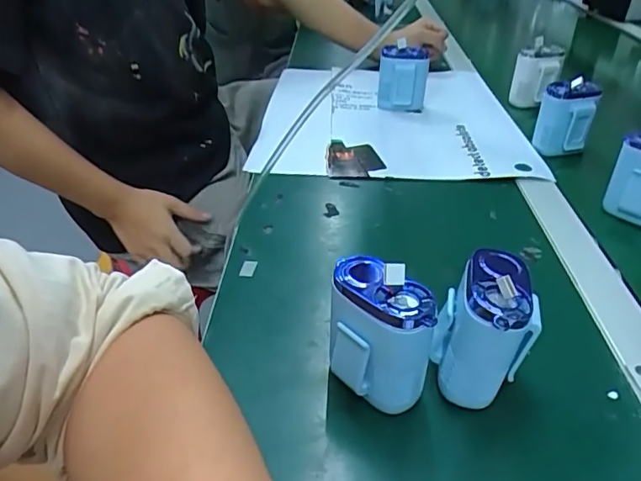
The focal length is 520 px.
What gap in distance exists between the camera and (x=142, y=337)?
0.288m

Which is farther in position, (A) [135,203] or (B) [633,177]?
(A) [135,203]

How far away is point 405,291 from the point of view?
30.4cm

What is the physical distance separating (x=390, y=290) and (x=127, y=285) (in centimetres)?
15.3

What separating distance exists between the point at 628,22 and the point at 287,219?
1.111 m

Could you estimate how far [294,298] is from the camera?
422 mm

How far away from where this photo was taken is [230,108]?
1044mm

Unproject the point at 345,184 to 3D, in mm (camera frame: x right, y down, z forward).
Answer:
(27, -62, 575)

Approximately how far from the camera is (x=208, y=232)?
791 millimetres

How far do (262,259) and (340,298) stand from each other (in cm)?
16.5

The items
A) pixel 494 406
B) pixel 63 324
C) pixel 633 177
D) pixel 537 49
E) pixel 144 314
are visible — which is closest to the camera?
pixel 63 324

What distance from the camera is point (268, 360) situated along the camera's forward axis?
1.224 feet

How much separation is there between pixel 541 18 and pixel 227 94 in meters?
1.171

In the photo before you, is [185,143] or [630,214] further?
[185,143]

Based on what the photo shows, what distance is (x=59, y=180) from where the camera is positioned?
2.312ft

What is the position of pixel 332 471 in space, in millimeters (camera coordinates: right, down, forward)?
(7, 132, 298)

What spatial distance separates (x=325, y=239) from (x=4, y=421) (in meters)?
0.302

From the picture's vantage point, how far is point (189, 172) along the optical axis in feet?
2.631

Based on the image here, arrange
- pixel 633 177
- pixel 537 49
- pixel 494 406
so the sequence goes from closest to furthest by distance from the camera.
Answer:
pixel 494 406 < pixel 633 177 < pixel 537 49

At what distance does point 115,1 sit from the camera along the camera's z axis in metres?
0.659

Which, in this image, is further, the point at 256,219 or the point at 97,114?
the point at 97,114

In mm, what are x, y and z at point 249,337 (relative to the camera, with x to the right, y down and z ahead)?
(-54, 74, 396)

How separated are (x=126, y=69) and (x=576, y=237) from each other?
59.8cm
